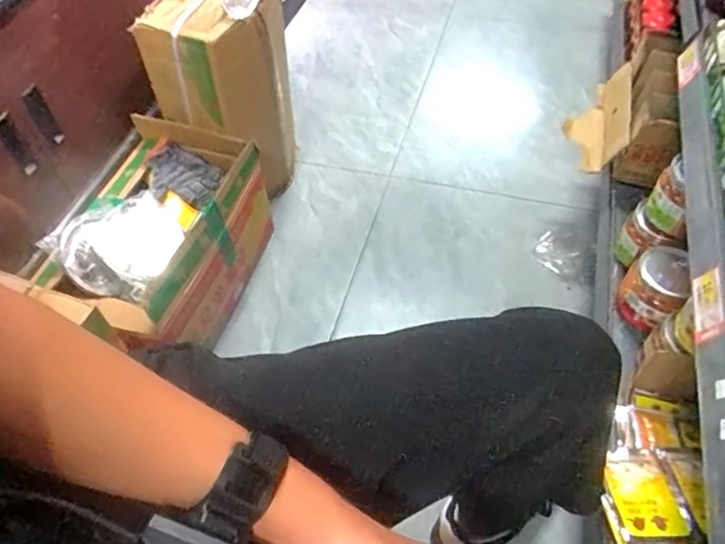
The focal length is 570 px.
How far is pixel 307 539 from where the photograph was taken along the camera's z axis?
13.52 inches

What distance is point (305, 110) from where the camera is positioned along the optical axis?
1632 mm

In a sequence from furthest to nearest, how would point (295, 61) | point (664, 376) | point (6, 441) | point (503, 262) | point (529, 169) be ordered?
point (295, 61) > point (529, 169) > point (503, 262) > point (664, 376) > point (6, 441)

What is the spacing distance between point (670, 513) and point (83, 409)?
25.54 inches

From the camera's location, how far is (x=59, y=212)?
99.5 centimetres

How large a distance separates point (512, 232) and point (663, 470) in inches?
26.12

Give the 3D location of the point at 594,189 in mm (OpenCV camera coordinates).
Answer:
(521, -185, 1284)

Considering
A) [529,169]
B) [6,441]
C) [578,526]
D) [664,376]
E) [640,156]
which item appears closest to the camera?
[6,441]

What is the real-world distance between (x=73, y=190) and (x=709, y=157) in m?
1.021

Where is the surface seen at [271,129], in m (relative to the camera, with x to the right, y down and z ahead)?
(-0.197, -0.310, 1.226)

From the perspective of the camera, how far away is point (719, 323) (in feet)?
2.014

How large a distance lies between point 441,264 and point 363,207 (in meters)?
0.256

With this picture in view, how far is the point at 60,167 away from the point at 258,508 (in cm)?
88.1

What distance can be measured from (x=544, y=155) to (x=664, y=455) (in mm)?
886

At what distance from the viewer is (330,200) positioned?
1382 mm

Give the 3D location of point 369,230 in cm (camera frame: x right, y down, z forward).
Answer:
(1.6, -9.5, 131.4)

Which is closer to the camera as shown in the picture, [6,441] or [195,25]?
[6,441]

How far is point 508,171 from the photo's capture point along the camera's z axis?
4.617 feet

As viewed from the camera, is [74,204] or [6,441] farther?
[74,204]

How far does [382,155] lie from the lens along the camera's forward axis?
56.96 inches

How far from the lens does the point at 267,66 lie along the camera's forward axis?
44.97 inches

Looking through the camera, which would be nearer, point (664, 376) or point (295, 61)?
point (664, 376)

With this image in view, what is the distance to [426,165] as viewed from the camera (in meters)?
1.444
